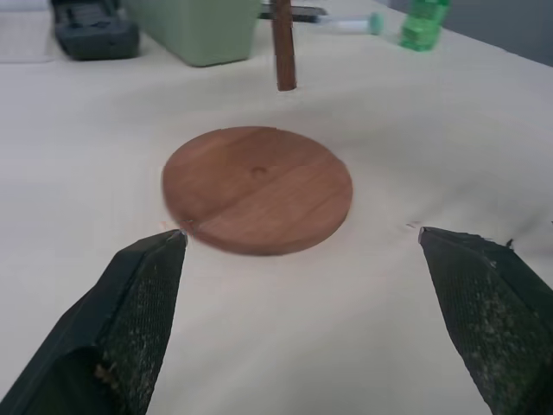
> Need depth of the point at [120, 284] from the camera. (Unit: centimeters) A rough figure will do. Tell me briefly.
Close to 7 cm.
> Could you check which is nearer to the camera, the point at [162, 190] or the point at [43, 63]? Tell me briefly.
the point at [162, 190]
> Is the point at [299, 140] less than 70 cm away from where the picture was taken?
yes
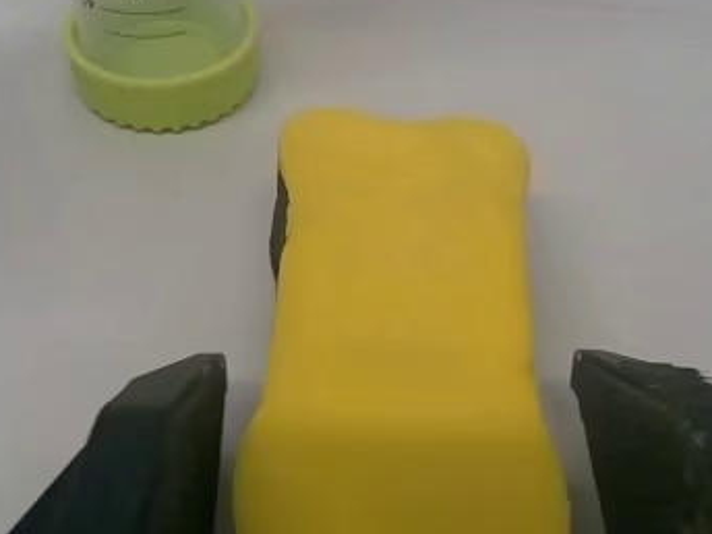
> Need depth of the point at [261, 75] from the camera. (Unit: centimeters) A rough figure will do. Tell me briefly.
Close to 17 cm.
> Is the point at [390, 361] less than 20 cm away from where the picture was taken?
yes
